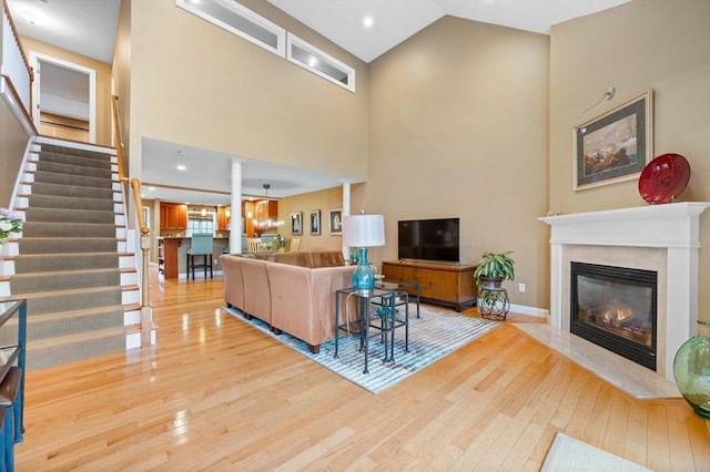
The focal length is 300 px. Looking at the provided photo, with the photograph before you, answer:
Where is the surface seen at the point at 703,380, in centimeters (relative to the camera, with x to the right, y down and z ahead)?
(214, 89, 183)

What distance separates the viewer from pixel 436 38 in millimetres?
5379

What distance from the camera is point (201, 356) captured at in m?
2.76

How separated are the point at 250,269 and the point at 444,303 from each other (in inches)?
113

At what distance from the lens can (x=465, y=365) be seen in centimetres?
262

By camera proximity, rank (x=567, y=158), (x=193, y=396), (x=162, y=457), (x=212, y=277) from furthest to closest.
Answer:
(x=212, y=277), (x=567, y=158), (x=193, y=396), (x=162, y=457)

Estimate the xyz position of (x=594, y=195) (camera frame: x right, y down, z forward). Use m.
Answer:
(2.60, -0.44, 3.24)

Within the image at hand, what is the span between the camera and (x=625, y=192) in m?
2.90

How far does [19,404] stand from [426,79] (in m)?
6.27

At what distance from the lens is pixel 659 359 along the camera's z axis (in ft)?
7.87

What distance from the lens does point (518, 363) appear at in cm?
265

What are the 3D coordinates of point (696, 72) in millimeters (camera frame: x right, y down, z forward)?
(2704, -1297, 2367)

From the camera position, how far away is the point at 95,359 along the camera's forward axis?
2627 mm

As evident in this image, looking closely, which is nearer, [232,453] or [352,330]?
[232,453]

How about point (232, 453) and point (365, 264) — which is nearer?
point (232, 453)

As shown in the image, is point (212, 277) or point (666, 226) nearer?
point (666, 226)

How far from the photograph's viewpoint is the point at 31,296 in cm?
279

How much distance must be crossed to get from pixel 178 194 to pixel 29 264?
6.40 m

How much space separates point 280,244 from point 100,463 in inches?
233

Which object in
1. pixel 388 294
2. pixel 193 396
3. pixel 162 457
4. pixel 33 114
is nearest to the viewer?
pixel 162 457

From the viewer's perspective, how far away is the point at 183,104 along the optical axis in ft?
13.6

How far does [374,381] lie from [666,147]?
3.14 metres

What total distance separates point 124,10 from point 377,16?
3978 millimetres
